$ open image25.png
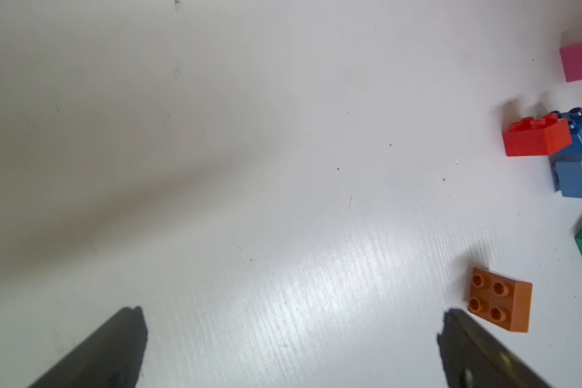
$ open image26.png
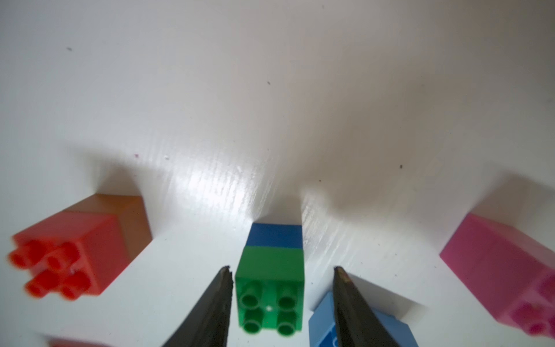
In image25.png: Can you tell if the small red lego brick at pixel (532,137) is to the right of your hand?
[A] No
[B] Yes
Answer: B
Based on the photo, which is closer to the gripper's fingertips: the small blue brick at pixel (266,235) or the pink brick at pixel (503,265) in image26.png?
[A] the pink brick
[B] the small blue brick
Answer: B
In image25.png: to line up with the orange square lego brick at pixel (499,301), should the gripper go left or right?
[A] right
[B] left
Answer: A
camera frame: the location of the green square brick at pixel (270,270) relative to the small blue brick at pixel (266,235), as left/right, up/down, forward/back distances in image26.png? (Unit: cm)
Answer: 0.3 cm right, then 0.8 cm down, then 2.2 cm back
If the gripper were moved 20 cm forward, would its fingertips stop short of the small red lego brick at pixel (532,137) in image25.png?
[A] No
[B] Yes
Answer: A
